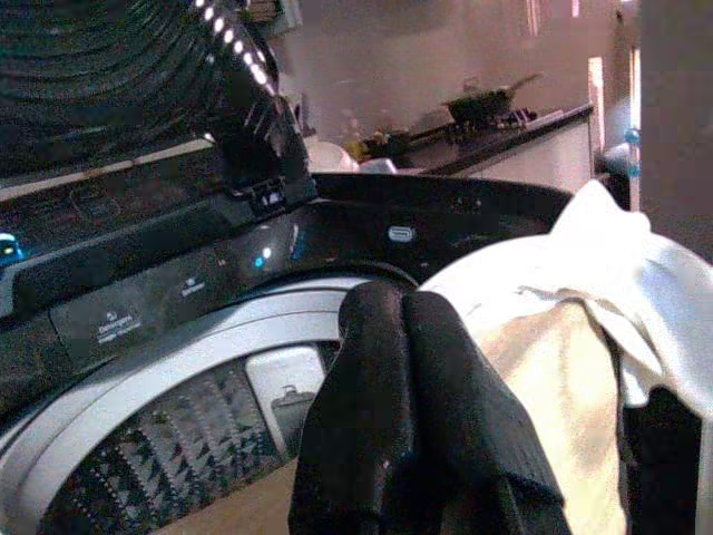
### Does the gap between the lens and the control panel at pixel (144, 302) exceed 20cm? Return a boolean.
True

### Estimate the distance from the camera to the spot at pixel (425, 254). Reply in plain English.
Relative to the camera, the spot at pixel (425, 254) sits at a depth of 49cm.

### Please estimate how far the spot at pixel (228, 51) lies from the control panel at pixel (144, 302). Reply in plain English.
In the real scene, the spot at pixel (228, 51) and the control panel at pixel (144, 302) are separated by 28cm, point to point.

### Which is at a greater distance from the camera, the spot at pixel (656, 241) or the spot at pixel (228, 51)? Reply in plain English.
Out of the spot at pixel (656, 241) and the spot at pixel (228, 51), the one further from the camera is the spot at pixel (228, 51).

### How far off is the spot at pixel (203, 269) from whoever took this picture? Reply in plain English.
The spot at pixel (203, 269) appears at a camera distance of 52cm.

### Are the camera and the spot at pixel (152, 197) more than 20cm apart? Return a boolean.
True

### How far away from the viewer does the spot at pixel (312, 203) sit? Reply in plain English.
From where the picture was taken, the spot at pixel (312, 203) is about 59cm away.

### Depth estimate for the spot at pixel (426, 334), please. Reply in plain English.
From where the picture was taken, the spot at pixel (426, 334) is about 8cm away.

